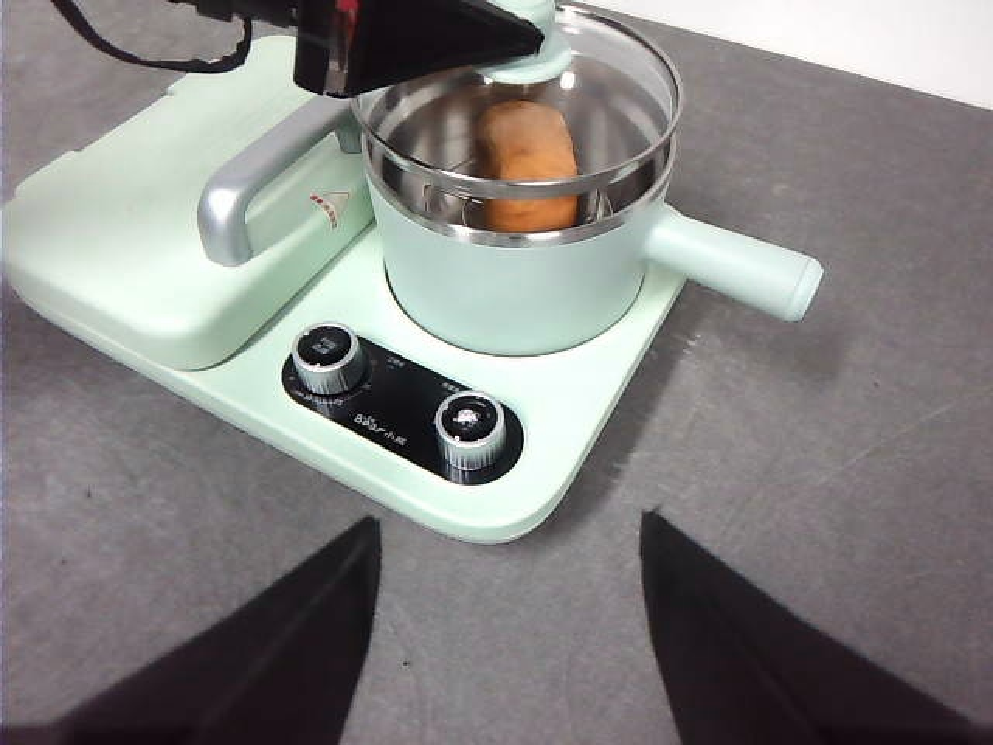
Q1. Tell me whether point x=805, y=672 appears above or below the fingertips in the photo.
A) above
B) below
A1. B

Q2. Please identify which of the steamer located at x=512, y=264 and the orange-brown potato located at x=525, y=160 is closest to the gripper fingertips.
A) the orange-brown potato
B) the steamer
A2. B

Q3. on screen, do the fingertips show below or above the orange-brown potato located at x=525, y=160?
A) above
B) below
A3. B

